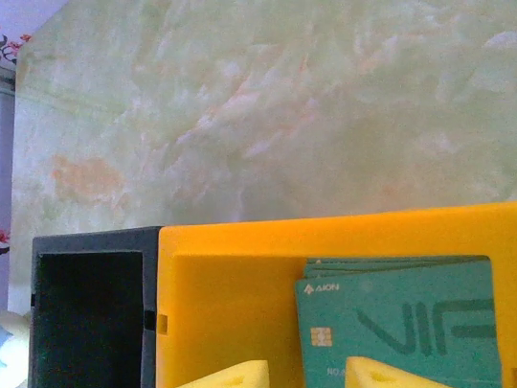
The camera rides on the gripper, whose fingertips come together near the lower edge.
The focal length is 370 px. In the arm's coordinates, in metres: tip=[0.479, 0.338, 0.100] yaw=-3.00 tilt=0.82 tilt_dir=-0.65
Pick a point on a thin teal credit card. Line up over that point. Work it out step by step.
Thin teal credit card: at (423, 320)
Spot straight below the gripper: (410, 337)
Offset right in the picture ≈ 0.006 m
Offset up in the picture ≈ 0.006 m
Picture right, in the arm's axes = (cos(yaw), sin(yaw)) = (cos(-3.00), sin(-3.00)) = (-0.990, -0.141)
Picture up, in the arm's axes = (-sin(yaw), cos(yaw)) = (0.141, -0.990)
Move = offset right · picture right + offset up · picture up = 0.006 · (-0.990, -0.141) + 0.006 · (0.141, -0.990) = (-0.005, -0.007) m
Goal = tip + move = (0.479, 0.338) + (-0.005, -0.007) = (0.474, 0.331) m
Length of the move = √((-0.005)² + (-0.007)²) = 0.009 m
Lined up already (within 0.02 m)? 0.009 < 0.02, so yes
